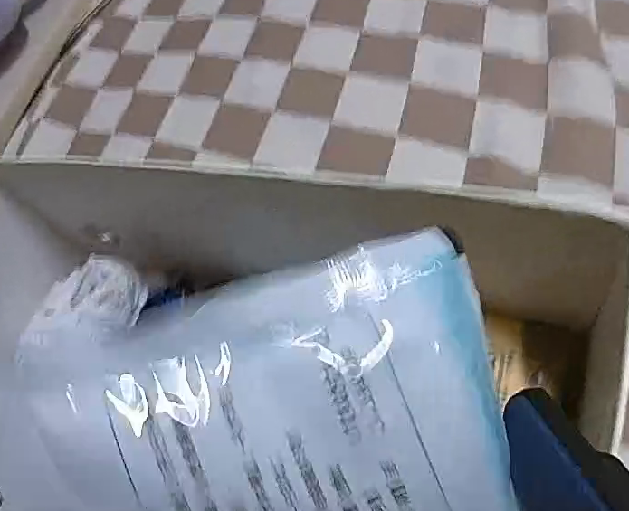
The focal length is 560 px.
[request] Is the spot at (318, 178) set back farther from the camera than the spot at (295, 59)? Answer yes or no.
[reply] no
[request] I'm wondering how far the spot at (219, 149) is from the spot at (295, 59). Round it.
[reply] roughly 8 cm
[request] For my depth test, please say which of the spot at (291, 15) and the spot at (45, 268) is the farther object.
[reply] the spot at (291, 15)
